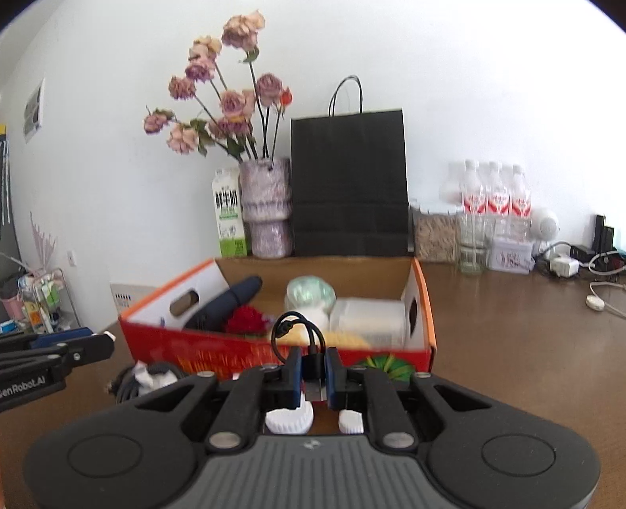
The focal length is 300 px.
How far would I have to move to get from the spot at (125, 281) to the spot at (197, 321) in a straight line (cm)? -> Around 103.9 centimetres
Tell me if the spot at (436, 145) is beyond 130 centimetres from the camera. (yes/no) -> No
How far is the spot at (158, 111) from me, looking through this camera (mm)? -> Around 610 millimetres
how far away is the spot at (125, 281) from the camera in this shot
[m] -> Around 1.100 metres
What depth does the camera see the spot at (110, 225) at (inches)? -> Around 41.0 inches
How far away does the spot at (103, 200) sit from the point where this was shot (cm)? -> Around 101.7 centimetres
